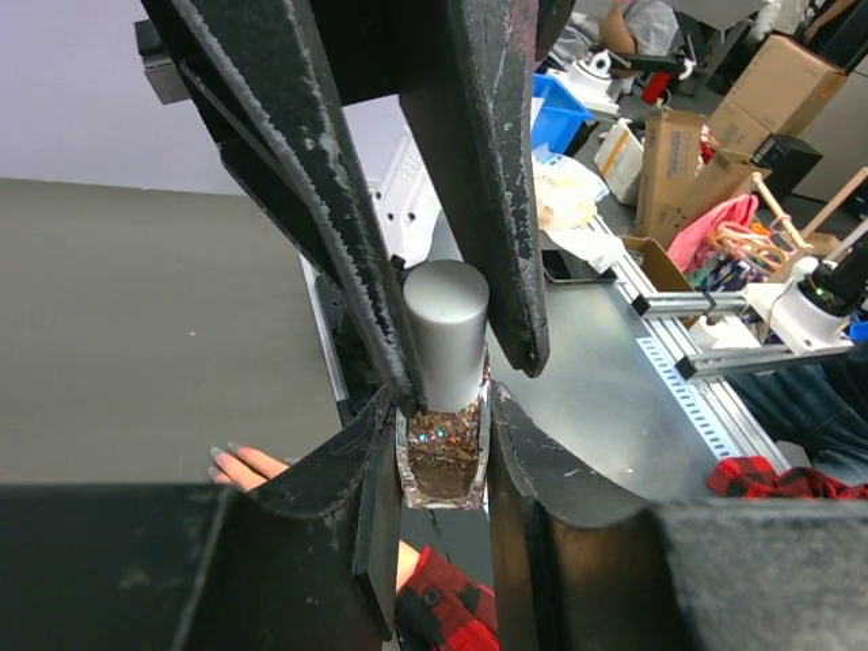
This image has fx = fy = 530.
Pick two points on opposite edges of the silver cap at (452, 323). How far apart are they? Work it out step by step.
True span: about 2.9 cm
Edges: (439, 260), (469, 401)
Span in the image = sqrt((469 - 439)^2 + (401 - 260)^2) = 144 px
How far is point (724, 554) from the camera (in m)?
0.031
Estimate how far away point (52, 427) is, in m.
0.433
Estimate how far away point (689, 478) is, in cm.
64.2
